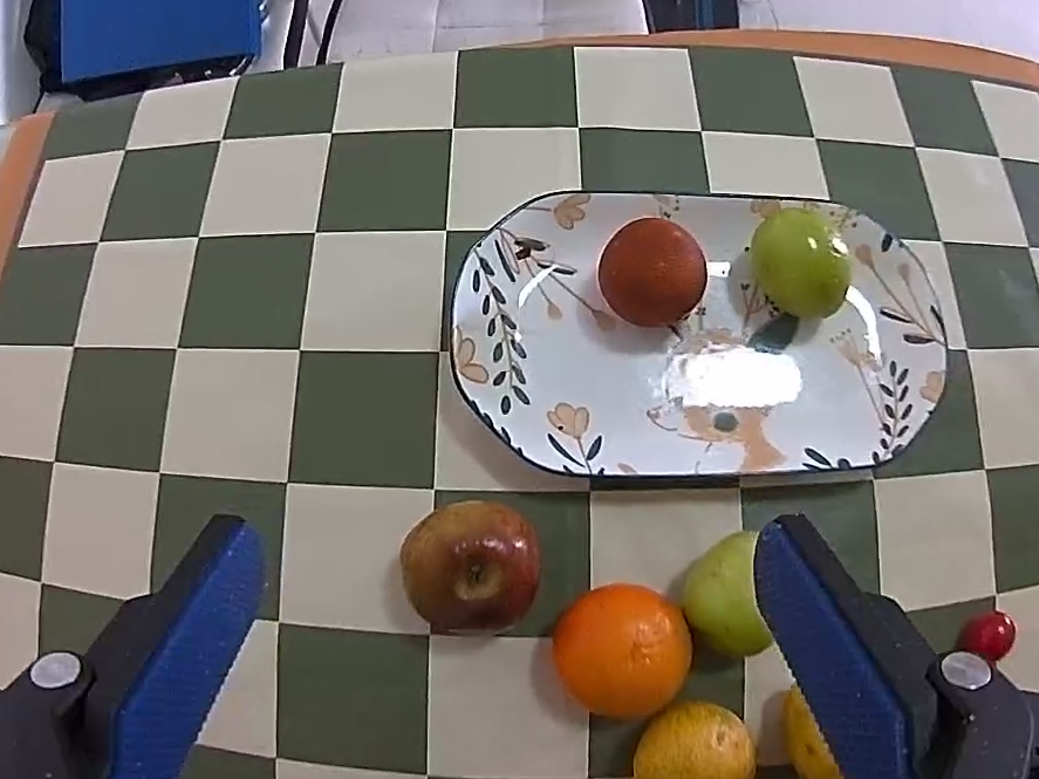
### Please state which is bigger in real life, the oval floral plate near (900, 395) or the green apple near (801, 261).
the oval floral plate

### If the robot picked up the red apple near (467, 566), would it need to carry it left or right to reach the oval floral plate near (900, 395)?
right

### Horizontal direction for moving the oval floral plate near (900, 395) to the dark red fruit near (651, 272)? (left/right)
left

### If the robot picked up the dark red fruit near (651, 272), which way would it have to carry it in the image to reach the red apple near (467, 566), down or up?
down

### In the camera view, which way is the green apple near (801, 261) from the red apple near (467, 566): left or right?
right

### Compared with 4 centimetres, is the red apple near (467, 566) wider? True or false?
true

